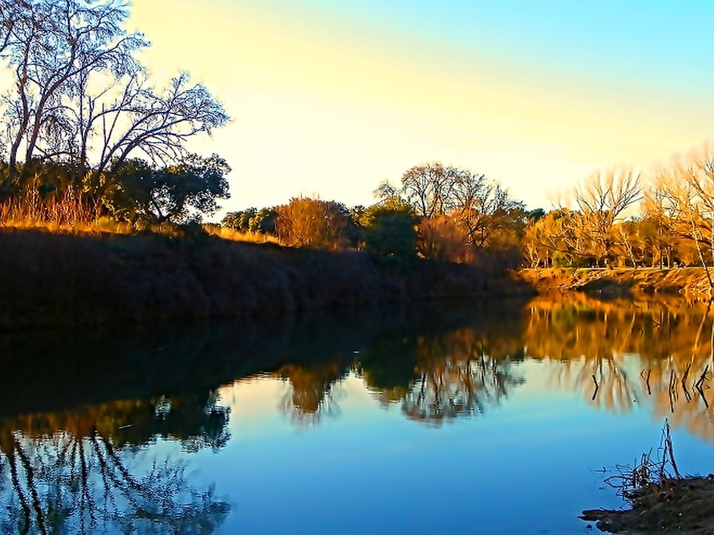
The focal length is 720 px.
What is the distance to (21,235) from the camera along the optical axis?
20273mm

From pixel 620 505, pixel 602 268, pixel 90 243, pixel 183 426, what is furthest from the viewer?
pixel 602 268

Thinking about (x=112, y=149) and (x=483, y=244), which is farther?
(x=483, y=244)

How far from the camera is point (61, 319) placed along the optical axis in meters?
20.9

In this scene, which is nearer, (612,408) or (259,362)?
(612,408)

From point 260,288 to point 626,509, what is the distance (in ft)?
77.7

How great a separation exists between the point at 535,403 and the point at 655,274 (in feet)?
155

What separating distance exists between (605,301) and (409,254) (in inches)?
515

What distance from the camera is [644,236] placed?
200 ft

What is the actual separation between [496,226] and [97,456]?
4696 cm

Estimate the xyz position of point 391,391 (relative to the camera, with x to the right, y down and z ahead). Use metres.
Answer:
(0.61, 2.17, 12.57)

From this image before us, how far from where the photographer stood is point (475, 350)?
18306 mm

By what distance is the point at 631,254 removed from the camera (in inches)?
2336

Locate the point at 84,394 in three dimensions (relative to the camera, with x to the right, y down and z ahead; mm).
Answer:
(-4346, 2033, 11584)

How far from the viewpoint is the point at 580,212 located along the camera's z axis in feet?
210

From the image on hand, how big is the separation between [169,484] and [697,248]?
4817 centimetres

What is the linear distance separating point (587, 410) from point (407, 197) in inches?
1663

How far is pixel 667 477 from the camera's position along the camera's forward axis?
21.8 feet

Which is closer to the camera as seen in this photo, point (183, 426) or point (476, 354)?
point (183, 426)

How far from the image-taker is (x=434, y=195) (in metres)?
52.4

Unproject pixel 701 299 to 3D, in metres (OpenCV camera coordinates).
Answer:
(20.35, 1.92, 42.31)

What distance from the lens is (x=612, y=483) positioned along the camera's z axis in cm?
697

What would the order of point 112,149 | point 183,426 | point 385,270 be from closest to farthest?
point 183,426 → point 112,149 → point 385,270
